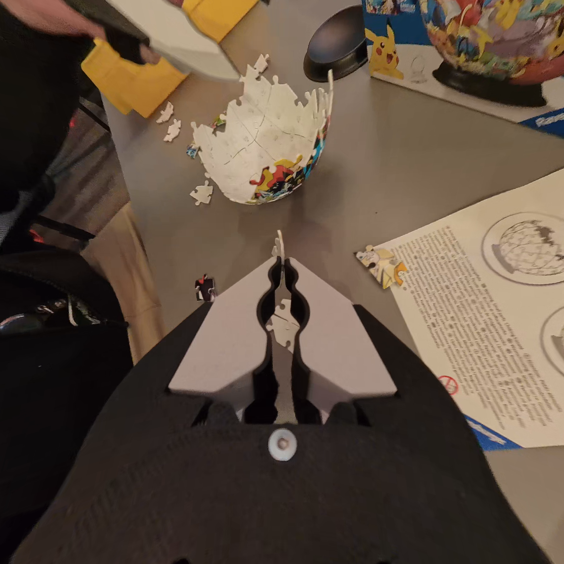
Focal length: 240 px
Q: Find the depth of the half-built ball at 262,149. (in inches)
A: 8.6
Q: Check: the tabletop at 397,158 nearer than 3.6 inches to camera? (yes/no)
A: no
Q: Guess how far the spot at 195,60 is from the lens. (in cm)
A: 15.8
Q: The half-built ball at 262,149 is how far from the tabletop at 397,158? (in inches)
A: 4.8
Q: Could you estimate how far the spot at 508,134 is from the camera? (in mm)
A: 177
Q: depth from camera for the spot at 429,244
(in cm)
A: 18.2
